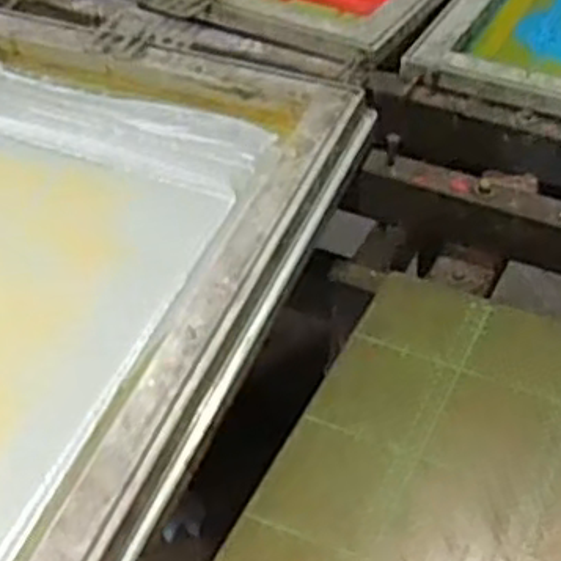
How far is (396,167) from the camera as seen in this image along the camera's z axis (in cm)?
90.5

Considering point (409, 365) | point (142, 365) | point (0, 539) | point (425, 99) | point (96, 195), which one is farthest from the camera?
point (425, 99)

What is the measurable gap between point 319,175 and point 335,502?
30.3cm

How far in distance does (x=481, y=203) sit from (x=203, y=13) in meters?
0.41

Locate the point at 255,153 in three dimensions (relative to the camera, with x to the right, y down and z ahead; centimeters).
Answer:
(-2.1, -11.3, 87.3)

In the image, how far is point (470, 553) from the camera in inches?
25.26

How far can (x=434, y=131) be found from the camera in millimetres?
995

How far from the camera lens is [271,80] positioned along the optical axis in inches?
35.96

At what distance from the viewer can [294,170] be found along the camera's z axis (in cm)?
82.5

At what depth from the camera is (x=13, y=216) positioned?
0.84 metres

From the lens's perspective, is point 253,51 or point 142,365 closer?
point 142,365

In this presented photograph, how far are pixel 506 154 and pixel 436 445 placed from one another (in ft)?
1.31

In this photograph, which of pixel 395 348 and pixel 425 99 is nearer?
pixel 395 348

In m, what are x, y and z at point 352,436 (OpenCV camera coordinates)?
(0.056, 0.121, 0.719)

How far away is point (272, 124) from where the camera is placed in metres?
0.90

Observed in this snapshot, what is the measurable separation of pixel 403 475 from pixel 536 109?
46.2 cm

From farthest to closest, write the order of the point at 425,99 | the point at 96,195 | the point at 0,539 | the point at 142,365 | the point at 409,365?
the point at 425,99 > the point at 96,195 > the point at 409,365 > the point at 142,365 > the point at 0,539

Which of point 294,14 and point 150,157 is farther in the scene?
point 294,14

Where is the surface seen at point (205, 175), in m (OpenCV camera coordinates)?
(-0.065, -0.092, 0.861)

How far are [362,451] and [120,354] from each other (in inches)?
7.78

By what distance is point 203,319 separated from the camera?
714 millimetres

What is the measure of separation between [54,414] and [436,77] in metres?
0.55

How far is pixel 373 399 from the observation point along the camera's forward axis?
0.74 metres
